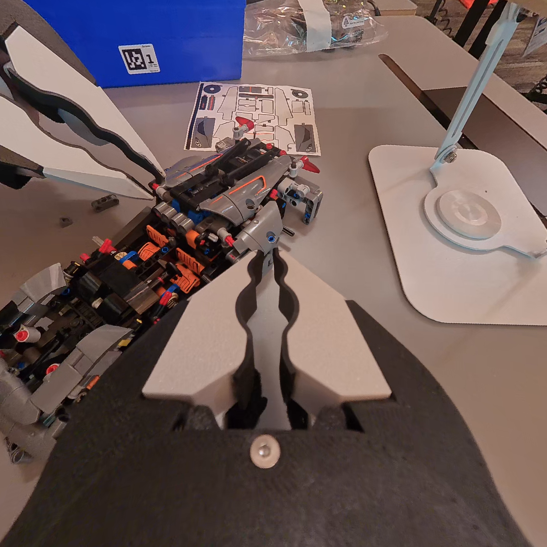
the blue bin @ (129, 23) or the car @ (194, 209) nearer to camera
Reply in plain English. The blue bin @ (129, 23) and the car @ (194, 209) differ in depth, and the closer of them is the car.
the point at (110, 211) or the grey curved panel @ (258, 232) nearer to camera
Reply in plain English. The point at (110, 211) and the grey curved panel @ (258, 232) differ in depth, and the closer of them is the grey curved panel @ (258, 232).
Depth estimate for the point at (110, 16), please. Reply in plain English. The distance between the lens and the point at (110, 16) is 27.8cm.
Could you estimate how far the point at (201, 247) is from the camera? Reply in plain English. The point at (201, 247) is at a depth of 18.2cm.
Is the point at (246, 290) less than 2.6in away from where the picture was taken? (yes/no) no
